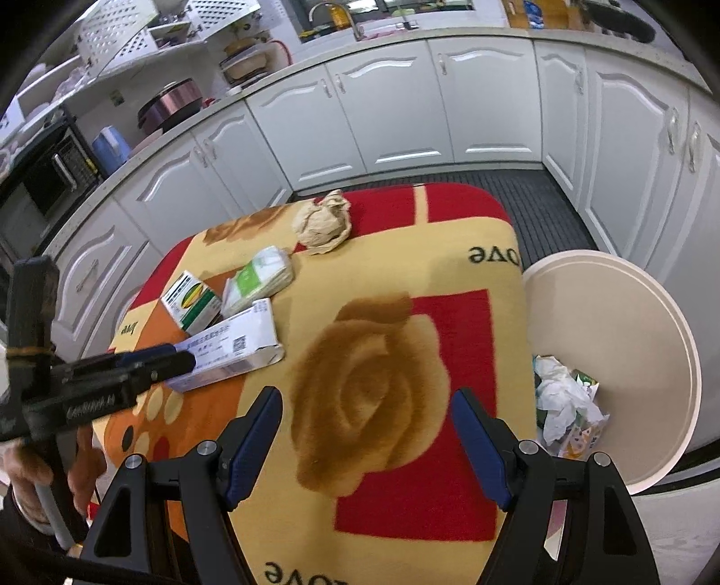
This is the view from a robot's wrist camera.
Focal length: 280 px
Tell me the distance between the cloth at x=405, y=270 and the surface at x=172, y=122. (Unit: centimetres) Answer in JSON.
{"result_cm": 127.6}

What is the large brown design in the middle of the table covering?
It is a big rose-like flower in shades of brown.

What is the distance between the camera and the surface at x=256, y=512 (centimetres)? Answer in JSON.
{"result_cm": 13.8}

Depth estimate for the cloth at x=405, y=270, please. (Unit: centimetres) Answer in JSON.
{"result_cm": 21.5}

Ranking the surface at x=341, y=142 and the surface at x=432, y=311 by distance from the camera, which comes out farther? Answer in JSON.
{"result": "surface at x=341, y=142"}

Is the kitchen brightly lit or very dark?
Brightly lit

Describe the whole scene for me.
A gripper faces a covered table in a kitchen, with a few small boxes, a packet and a crumpled beige item on it. To the right is a round, pale bin with some rubbish inside. White cabinets and a long counter with cookware curve around the background, and a person's hand holds a black device at the left.

